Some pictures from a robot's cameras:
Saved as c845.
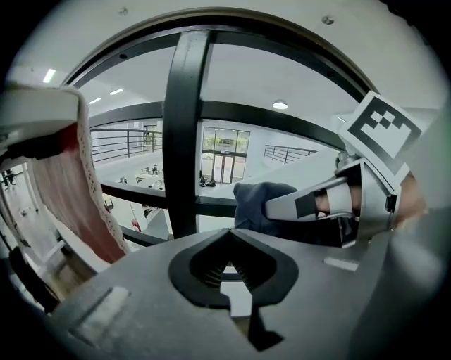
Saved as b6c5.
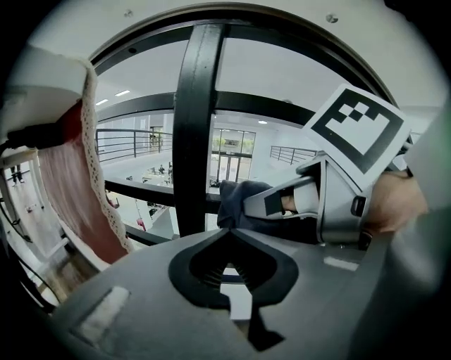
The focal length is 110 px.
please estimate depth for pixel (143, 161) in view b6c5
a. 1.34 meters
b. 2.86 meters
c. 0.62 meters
b
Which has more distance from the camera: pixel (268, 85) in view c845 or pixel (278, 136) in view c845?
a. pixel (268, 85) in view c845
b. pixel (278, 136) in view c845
b
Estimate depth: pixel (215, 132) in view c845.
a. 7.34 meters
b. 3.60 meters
a
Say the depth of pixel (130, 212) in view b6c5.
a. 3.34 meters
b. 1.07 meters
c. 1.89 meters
a
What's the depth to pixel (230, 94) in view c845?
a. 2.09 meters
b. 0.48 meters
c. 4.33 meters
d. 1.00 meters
c
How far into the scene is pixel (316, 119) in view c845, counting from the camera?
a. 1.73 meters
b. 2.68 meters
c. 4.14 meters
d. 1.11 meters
b
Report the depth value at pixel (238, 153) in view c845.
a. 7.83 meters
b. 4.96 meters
a
